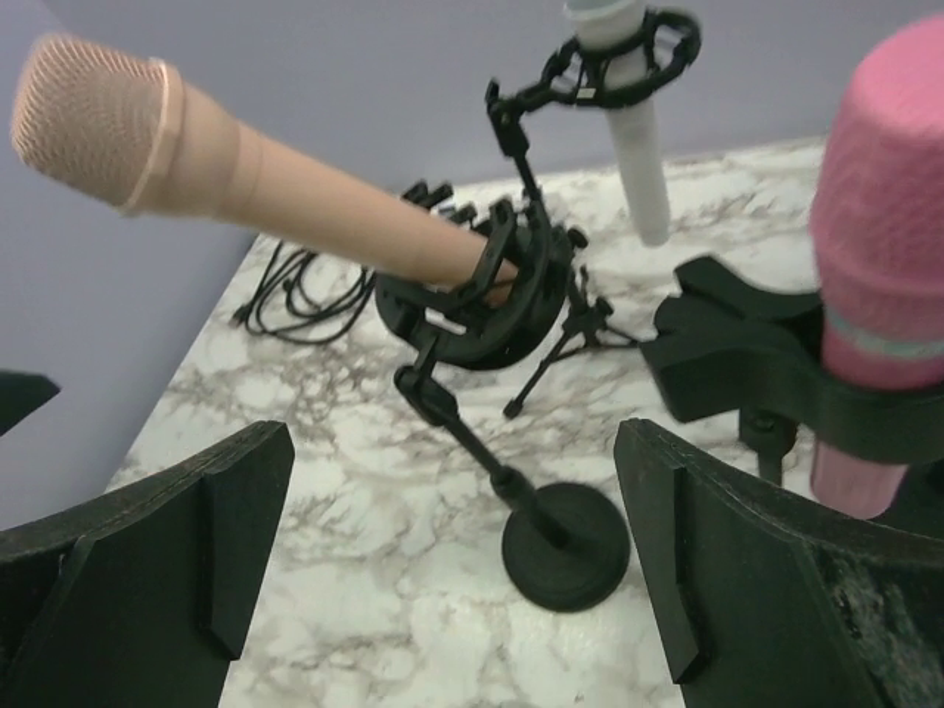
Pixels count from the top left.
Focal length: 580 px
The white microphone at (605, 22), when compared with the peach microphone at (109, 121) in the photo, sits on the right.
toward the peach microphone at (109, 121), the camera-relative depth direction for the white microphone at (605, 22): closer
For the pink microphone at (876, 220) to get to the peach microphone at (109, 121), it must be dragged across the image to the left.
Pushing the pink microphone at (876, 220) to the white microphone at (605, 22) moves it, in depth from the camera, farther
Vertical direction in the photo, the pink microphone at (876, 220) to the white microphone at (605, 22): up.
